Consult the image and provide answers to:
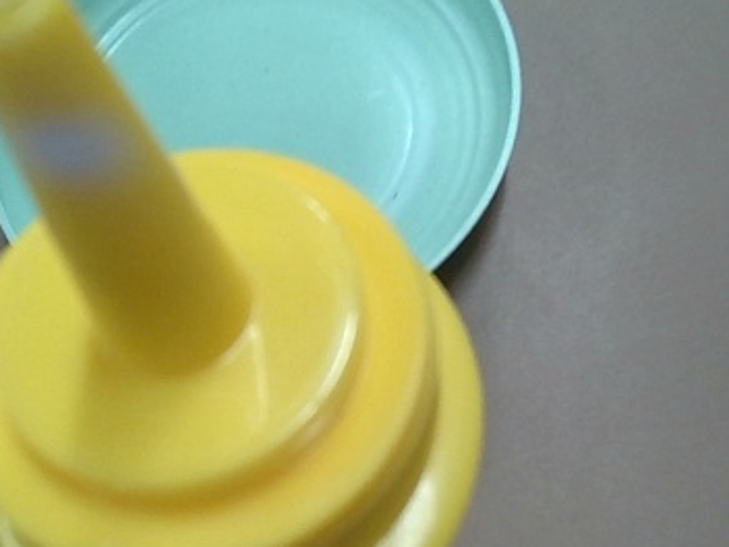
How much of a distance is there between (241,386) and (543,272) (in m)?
0.233

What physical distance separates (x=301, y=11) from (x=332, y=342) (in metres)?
0.290

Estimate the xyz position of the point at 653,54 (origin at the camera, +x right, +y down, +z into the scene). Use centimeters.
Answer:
(11.4, -8.6, 31.7)

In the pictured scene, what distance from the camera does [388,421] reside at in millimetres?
69

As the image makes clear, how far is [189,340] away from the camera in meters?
0.066

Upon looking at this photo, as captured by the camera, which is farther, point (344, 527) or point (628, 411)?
point (628, 411)

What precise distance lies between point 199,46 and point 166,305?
0.290 m

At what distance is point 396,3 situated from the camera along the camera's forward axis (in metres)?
0.328

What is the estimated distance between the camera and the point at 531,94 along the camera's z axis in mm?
316

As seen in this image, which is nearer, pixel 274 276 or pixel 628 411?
pixel 274 276

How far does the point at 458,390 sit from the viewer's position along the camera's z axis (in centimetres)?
8.5

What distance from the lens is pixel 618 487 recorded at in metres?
0.255

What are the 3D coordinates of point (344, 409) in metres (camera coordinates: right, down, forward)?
(-0.002, 0.012, 0.068)

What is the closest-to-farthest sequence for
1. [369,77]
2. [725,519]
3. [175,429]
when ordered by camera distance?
[175,429]
[725,519]
[369,77]

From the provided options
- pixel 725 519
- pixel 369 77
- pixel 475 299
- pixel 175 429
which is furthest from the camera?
pixel 369 77

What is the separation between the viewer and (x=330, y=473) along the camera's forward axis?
67 mm

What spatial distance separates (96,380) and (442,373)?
0.033 metres

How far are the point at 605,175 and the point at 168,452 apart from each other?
26.3cm

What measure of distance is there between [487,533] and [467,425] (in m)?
0.184

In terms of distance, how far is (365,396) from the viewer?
69mm

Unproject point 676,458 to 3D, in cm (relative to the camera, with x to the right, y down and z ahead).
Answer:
(10.3, 6.1, 25.7)

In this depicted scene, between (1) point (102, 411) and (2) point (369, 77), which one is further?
(2) point (369, 77)

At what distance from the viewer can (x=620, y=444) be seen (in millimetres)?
261
